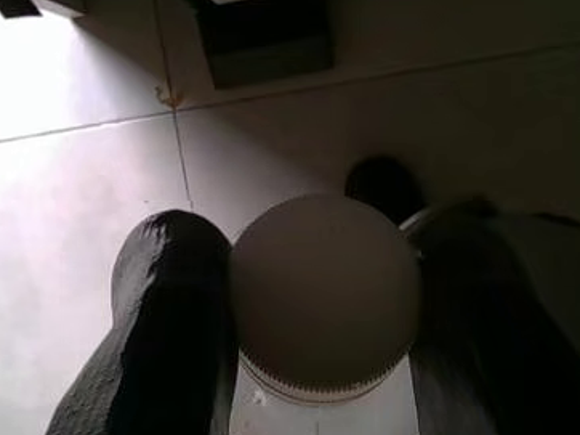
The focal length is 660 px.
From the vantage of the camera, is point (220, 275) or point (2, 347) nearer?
point (220, 275)

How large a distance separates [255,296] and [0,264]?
2.188ft

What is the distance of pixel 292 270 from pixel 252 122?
1.786 feet

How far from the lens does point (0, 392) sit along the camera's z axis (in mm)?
704

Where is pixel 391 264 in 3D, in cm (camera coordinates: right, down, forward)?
(1.4, 0.7, 9.1)

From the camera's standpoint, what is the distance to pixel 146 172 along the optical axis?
2.122 feet

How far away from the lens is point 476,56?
588 millimetres

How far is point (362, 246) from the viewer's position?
0.092 meters

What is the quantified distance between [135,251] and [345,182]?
21.14 inches

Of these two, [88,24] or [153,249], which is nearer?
[153,249]

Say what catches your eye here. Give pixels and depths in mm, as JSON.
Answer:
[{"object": "round-capped white bottle", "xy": [322, 323], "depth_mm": 87}]

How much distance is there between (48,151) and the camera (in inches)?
25.76

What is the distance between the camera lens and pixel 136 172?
2.125ft

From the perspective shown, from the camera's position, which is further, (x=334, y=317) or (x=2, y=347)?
(x=2, y=347)

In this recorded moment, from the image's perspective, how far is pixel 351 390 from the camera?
85 millimetres

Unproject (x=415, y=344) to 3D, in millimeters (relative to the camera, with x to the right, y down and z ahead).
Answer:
(18, 18, 95)

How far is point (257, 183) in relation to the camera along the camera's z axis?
2.084ft

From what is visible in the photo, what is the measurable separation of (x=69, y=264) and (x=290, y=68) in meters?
0.306
